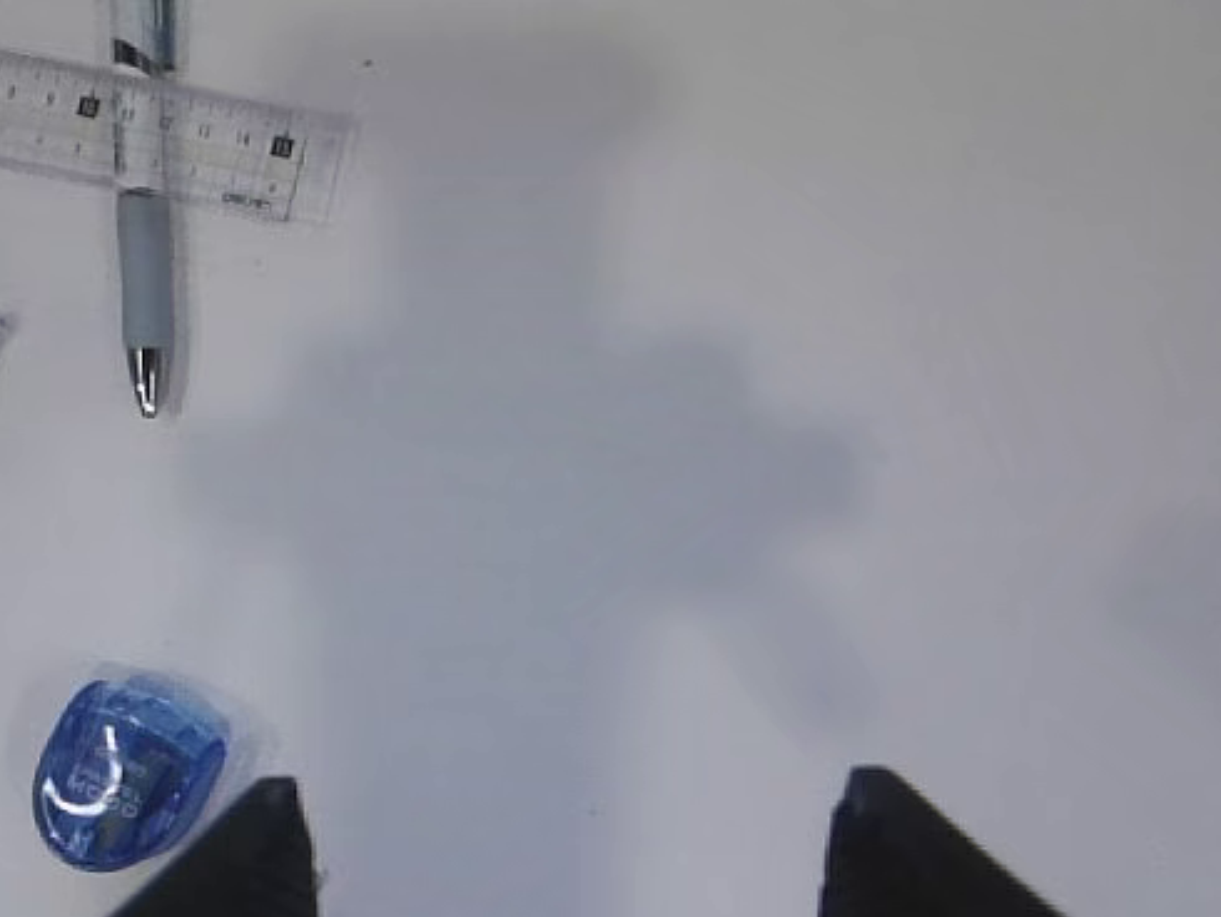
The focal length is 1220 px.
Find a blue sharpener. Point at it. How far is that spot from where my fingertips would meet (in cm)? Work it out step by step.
Where the fingertips would meet: at (560, 807), depth: about 12.1 cm
Blue sharpener: at (133, 771), depth: about 28.3 cm
Ahead = object depth - fingertip depth = 28.3 - 12.1 = 16.2 cm
Right of the fingertips: about -10.0 cm
Down from the fingertips: about 2.5 cm
Distance = sqrt(ahead^2 + right^2 + down^2) = sqrt(16.2^2 + (-10.0)^2 + 2.5^2) = 19.2 cm
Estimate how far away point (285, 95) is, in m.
0.316
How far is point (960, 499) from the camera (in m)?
0.299
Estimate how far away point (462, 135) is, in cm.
31.3
